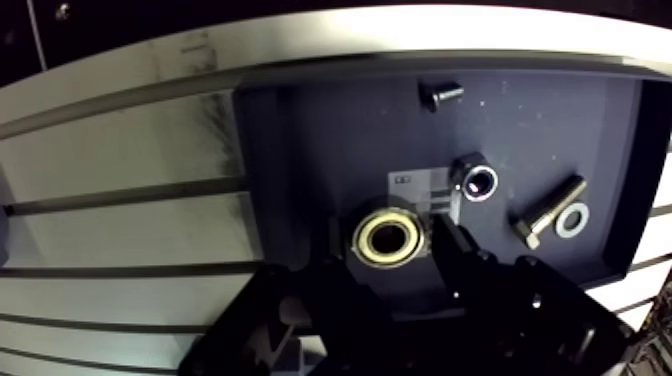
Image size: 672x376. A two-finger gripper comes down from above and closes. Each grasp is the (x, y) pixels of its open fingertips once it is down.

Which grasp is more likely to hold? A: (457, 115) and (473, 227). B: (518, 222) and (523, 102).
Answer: A

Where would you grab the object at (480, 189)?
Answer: [[432, 175], [508, 173]]

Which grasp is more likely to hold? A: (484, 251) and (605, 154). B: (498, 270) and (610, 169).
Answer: A

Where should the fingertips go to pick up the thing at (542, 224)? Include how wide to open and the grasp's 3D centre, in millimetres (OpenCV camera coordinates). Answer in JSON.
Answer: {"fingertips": [[542, 185], [556, 224]], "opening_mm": 29, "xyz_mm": [119, 7, 175]}

